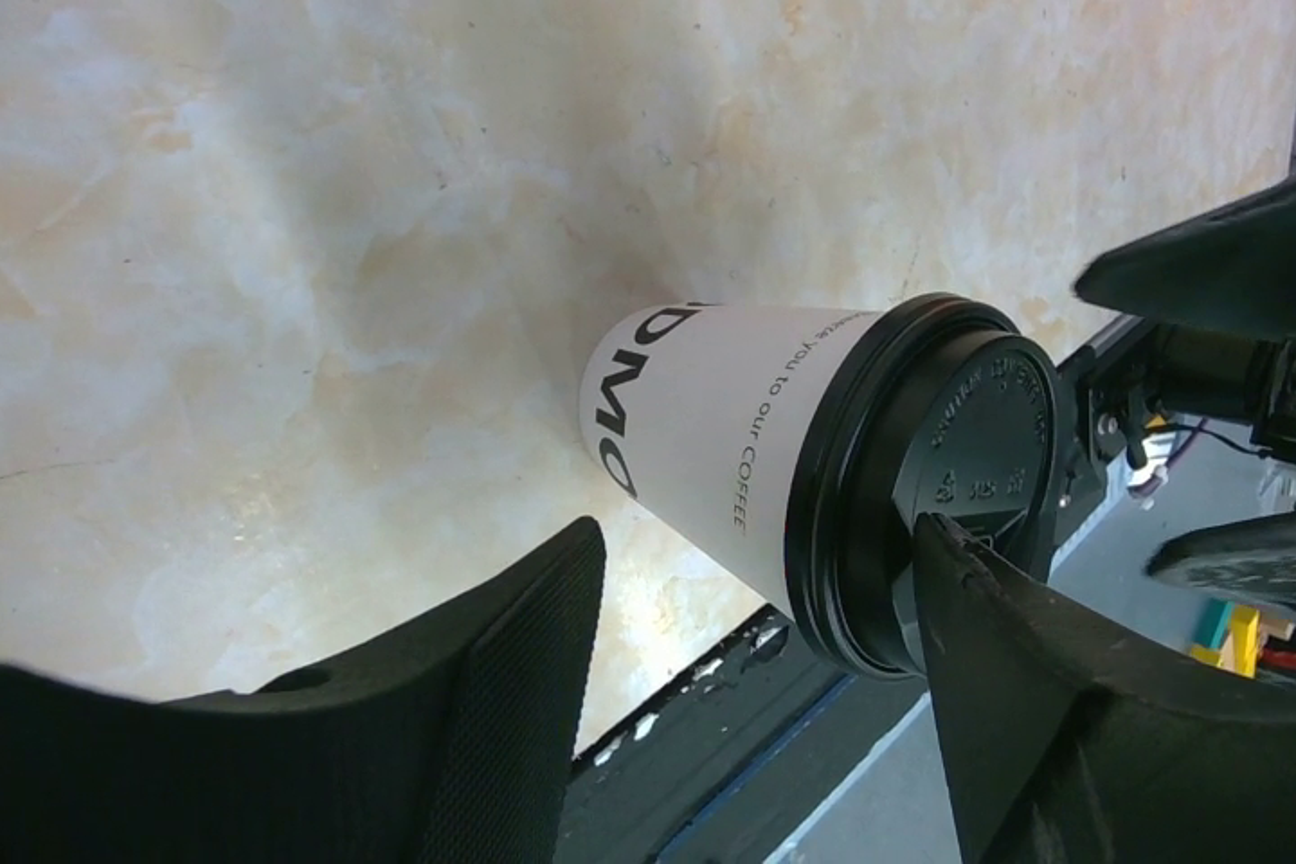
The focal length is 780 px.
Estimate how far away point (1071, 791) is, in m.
0.073
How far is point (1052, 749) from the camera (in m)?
0.078
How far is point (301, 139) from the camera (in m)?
0.175
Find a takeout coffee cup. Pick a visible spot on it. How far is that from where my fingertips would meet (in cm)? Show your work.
Where the fingertips would meet: pixel (757, 533), depth: about 14.9 cm
Takeout coffee cup: pixel (794, 427), depth: about 15.7 cm
Forward = object depth - fingertip depth = 15.7 - 14.9 = 0.8 cm
Right of the fingertips: about 0.7 cm
Down from the fingertips: about -2.0 cm
Straight-line distance = sqrt(forward^2 + right^2 + down^2) = sqrt(0.8^2 + 0.7^2 + (-2.0)^2) = 2.3 cm
